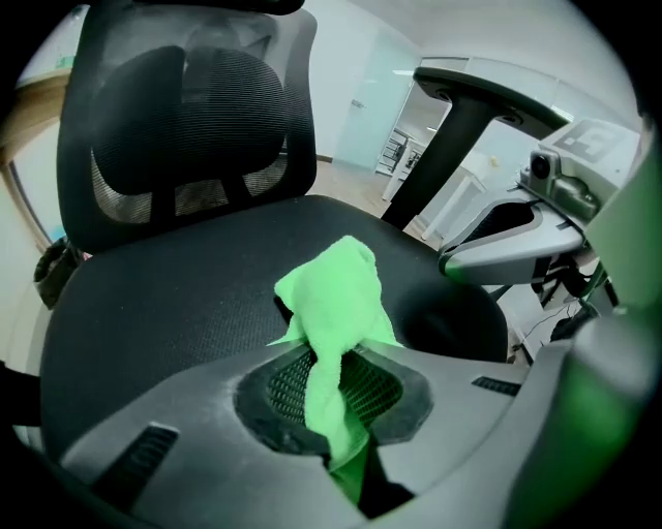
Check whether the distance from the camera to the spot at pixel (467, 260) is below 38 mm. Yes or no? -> No
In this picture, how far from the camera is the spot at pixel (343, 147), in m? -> 2.268 m
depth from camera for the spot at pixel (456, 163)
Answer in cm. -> 16.9 cm
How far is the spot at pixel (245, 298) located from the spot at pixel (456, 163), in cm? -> 31.8 cm
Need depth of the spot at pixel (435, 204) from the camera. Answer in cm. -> 174.7 cm
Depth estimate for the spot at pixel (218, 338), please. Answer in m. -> 0.095 m
